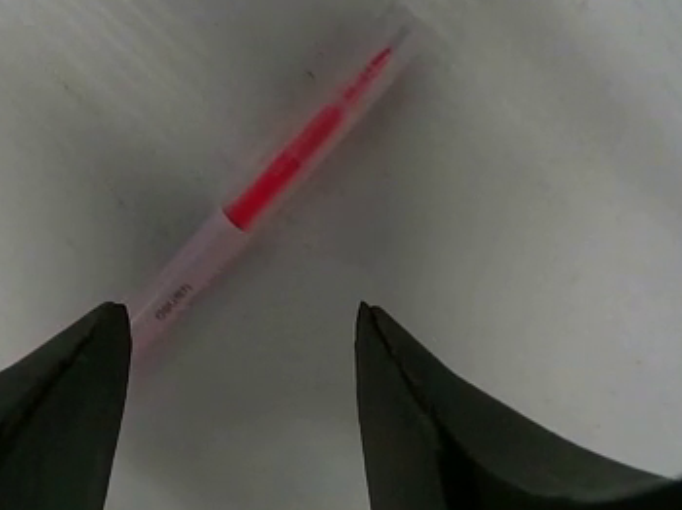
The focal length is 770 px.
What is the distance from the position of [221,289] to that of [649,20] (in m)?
0.101

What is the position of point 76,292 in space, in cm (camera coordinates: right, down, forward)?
(-6.2, 0.9, 17.5)

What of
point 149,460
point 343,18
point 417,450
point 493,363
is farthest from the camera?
point 149,460

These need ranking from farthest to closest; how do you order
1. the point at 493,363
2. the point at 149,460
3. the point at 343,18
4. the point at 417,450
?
the point at 149,460 > the point at 493,363 > the point at 343,18 > the point at 417,450

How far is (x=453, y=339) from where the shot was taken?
17.4 centimetres

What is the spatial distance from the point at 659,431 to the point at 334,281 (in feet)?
0.274

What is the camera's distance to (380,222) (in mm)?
161

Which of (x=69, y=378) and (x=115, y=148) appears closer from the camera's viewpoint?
(x=69, y=378)

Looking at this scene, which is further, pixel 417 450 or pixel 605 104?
pixel 605 104

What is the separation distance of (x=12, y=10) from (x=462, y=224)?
100 millimetres

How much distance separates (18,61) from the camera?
5.86 inches

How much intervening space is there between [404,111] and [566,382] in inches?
2.91

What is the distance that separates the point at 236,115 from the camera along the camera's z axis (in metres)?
0.152

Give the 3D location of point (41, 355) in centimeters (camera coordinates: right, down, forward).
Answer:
(-4.5, 1.5, 11.2)

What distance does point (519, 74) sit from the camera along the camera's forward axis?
144mm

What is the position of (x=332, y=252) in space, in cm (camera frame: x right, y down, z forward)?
(-0.2, -0.1, 16.5)

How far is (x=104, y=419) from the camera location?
0.411ft

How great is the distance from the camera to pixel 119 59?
14.8 centimetres

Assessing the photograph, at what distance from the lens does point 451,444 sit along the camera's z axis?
8.4 cm

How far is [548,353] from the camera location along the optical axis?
17.4 centimetres

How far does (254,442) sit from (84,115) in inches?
3.62

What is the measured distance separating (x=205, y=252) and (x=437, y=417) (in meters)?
0.087
